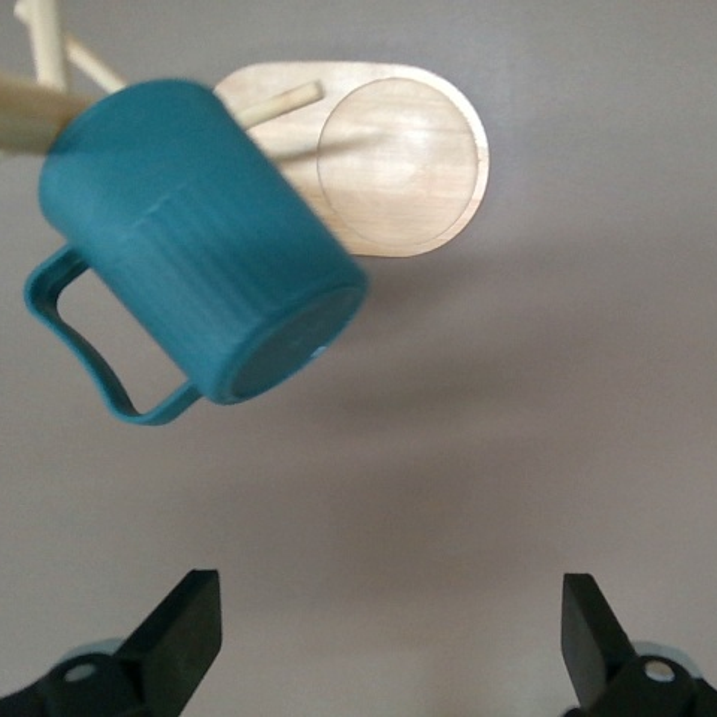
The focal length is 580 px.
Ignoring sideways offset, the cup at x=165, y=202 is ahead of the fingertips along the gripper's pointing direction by 32 mm.
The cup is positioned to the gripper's left.
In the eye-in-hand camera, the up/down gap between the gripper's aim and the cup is 113 mm up.
